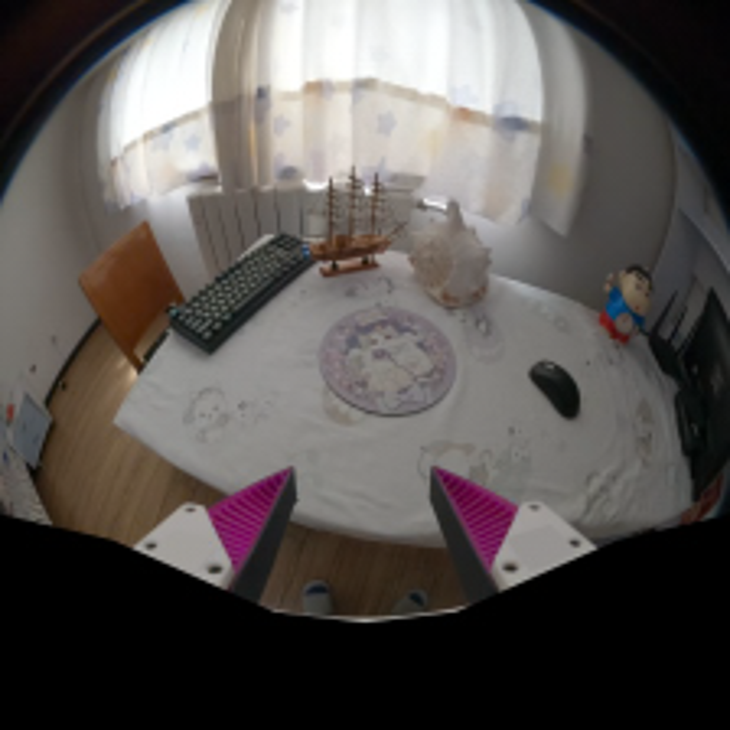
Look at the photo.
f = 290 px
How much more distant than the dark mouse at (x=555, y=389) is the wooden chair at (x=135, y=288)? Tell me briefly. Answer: 11.6 inches farther.
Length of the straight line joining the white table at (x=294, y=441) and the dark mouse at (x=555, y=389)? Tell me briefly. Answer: Straight line: 16.9 inches.
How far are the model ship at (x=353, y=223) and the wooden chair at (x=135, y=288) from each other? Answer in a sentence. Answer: The distance is about 31.1 inches.
